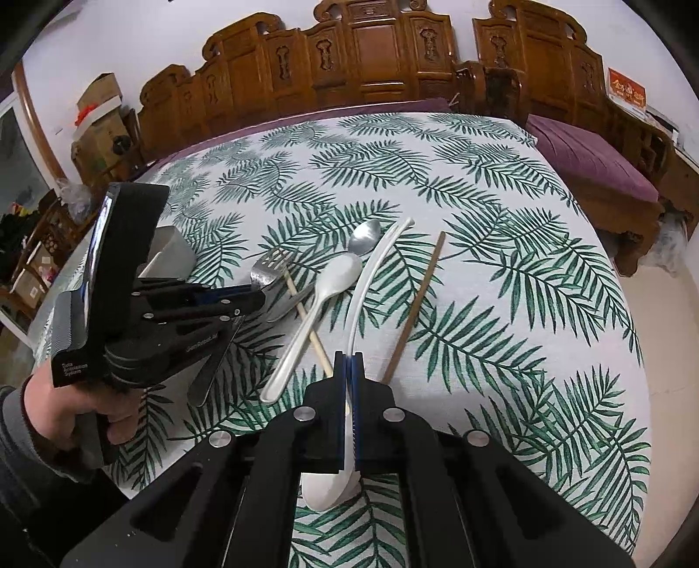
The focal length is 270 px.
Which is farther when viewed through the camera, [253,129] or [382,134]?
[253,129]

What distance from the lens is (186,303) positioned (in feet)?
0.634

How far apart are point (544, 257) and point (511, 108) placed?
640 millimetres

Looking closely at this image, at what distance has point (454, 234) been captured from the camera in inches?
9.98

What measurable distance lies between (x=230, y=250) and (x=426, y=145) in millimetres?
351

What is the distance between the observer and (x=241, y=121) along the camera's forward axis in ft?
3.876

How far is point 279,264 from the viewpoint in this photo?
248 mm

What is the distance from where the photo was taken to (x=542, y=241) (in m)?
0.228

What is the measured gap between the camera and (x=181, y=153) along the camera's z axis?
1.276m

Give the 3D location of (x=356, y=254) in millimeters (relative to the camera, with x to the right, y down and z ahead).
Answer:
(8, -39, 257)

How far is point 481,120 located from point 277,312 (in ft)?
1.964

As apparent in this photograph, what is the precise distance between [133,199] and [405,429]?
5.65 inches

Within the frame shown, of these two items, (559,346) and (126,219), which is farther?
(559,346)

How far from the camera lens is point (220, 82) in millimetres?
1035

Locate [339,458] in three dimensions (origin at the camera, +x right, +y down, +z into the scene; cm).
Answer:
(-0.2, 4.6, 6.6)

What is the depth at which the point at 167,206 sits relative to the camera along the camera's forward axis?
0.465 metres

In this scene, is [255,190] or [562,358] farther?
[255,190]

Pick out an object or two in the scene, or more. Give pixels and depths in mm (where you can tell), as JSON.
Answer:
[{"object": "purple-cushioned bench", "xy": [599, 166]}, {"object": "large white ladle", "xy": [362, 285]}, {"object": "table", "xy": [481, 197], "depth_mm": 284}, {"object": "grey holder", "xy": [173, 258], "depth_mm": 264}]
